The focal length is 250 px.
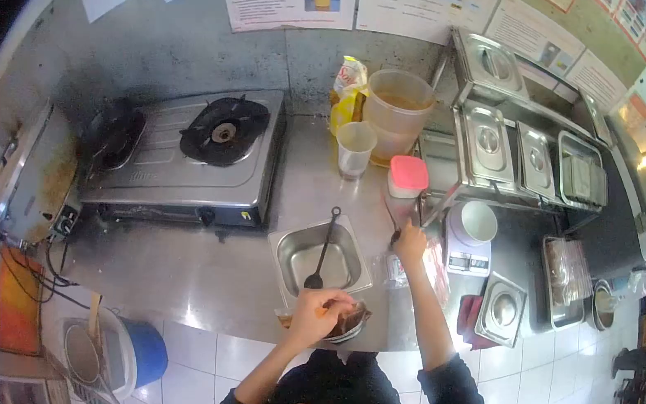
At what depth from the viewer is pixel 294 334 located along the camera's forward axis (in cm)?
31.8

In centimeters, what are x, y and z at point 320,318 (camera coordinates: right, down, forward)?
(-0.6, 15.8, 31.9)

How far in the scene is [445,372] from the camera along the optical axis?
0.280 metres

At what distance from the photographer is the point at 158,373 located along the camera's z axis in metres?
1.020

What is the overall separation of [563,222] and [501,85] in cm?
54.3

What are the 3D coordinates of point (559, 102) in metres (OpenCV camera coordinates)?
(0.731, -0.349, 0.490)

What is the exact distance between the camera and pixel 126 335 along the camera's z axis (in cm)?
78.9

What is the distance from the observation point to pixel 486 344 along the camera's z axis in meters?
0.465

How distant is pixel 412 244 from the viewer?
0.493 m

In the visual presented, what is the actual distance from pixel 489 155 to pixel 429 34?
1.086 feet

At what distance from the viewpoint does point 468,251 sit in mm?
553

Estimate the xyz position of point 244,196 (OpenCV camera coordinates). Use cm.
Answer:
(-17.2, -1.4, 53.9)

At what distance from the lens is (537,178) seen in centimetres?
40.7

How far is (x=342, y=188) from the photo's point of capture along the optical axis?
74.5cm
